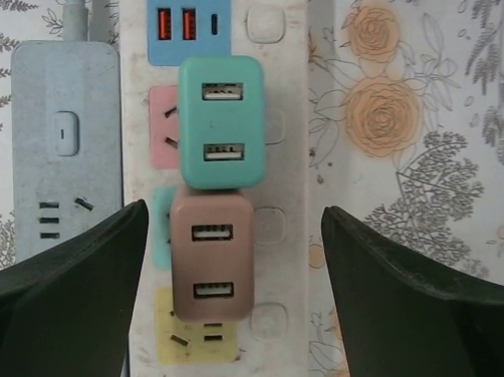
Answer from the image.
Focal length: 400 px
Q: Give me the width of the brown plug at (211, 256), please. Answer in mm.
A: Just about 25 mm.
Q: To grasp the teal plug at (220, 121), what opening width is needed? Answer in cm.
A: Looks like 2.5 cm.
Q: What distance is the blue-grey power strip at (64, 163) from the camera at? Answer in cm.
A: It's roughly 16.2 cm from the lens.
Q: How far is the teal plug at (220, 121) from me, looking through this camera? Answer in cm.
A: 11.7 cm or so.
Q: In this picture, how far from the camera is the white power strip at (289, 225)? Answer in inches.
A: 6.6 in from the camera.
